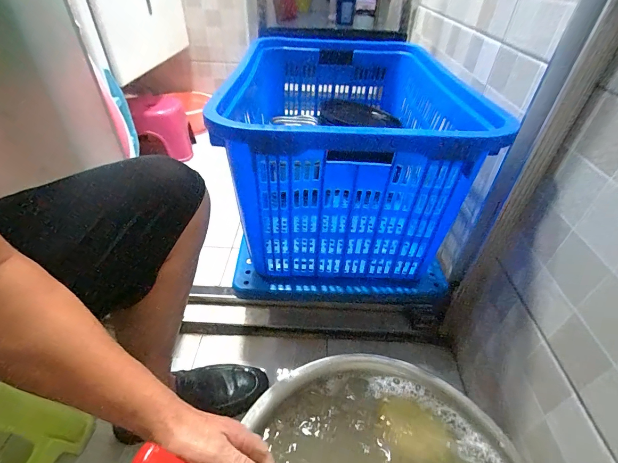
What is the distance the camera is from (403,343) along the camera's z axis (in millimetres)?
753

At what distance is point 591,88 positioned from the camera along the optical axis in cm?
40.8

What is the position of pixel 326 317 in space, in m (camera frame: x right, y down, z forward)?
(0.045, 0.218, 0.796)

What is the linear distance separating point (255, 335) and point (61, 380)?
488 mm

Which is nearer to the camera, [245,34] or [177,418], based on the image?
[177,418]

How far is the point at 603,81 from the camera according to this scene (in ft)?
1.295

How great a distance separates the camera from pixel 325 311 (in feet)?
2.640

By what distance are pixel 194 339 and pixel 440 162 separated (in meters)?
0.666

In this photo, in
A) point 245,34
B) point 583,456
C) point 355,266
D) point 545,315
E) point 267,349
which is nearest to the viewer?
point 583,456

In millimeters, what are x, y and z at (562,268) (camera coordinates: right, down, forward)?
(363, 53, 452)

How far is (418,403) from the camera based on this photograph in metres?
0.535

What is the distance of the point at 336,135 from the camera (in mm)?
436

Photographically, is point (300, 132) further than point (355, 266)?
No

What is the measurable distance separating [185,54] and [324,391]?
5.934 feet

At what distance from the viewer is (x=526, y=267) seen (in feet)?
1.760

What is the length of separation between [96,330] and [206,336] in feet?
1.504

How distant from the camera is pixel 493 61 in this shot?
0.709 m

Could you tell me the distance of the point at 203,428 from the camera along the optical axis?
341mm

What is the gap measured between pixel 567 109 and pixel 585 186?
11.6cm

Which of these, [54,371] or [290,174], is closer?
[54,371]

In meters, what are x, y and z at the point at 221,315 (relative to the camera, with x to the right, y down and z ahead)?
(-0.215, 0.209, 0.781)

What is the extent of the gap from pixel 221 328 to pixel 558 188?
723mm

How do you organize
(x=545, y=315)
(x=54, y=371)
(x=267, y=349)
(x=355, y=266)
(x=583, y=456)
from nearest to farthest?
(x=54, y=371), (x=583, y=456), (x=545, y=315), (x=355, y=266), (x=267, y=349)
